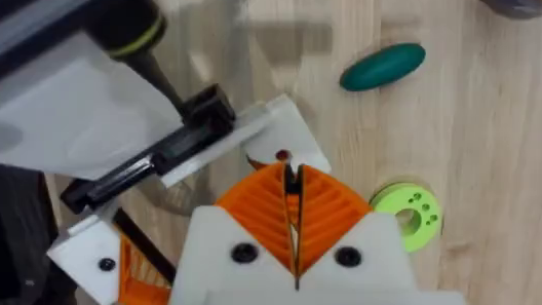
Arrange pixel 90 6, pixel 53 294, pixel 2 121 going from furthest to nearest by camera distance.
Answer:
pixel 53 294, pixel 2 121, pixel 90 6

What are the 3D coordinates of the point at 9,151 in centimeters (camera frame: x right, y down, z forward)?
(-9.2, 0.0, 13.6)

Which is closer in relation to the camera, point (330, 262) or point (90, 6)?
point (90, 6)

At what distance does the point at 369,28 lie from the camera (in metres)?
0.39

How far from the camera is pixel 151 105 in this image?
17.1 centimetres

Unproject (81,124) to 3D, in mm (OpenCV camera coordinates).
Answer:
(-73, -11, 148)

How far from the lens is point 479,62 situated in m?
0.41

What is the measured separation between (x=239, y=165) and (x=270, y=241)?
26.9 centimetres

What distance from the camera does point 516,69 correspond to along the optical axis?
16.39 inches

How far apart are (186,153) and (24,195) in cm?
133.2

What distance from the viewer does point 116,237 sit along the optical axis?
0.23m

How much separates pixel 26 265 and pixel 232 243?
4.980 ft

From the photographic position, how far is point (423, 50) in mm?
377

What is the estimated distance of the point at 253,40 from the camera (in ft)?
1.25

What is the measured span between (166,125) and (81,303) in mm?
360

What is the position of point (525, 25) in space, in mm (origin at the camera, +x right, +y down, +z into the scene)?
(280, -141, 403)

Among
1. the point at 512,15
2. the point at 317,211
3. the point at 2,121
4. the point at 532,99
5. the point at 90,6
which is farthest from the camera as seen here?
the point at 532,99

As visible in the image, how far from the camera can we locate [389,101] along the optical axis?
0.41 metres

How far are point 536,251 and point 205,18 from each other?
20.26 inches

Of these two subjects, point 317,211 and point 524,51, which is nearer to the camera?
point 317,211

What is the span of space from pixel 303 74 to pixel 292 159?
18.6 centimetres

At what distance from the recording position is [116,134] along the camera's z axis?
0.17 metres

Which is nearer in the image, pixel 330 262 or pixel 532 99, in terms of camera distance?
pixel 330 262
